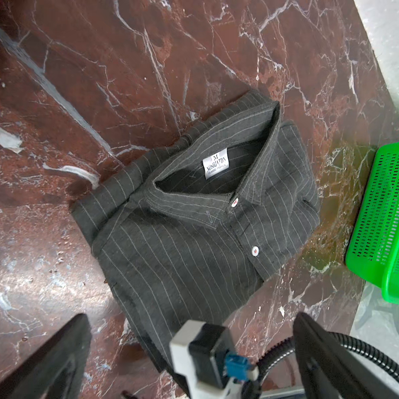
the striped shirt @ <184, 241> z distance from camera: 23.9 cm
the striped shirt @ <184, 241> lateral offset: 0.5 cm left
